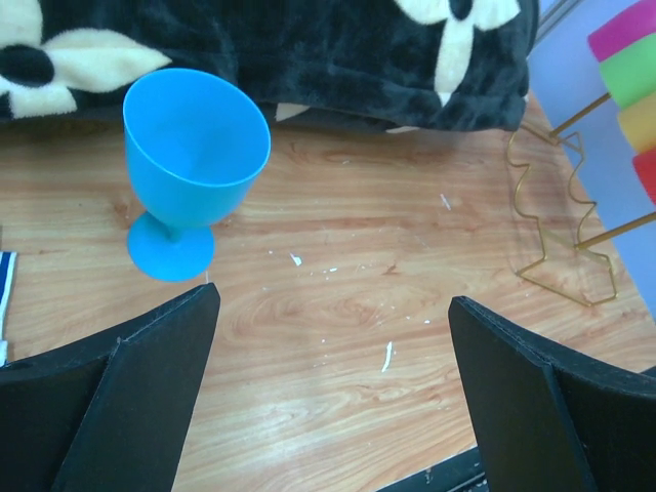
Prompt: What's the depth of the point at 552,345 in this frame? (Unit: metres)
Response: approximately 0.096 metres

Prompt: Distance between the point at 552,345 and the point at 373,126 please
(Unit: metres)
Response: approximately 0.392 metres

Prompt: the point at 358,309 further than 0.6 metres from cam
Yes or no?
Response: no

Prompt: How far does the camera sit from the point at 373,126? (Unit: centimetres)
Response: approximately 45.3 centimetres

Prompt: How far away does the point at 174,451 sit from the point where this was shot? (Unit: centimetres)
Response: approximately 11.3 centimetres

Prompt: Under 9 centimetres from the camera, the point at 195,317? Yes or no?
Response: no

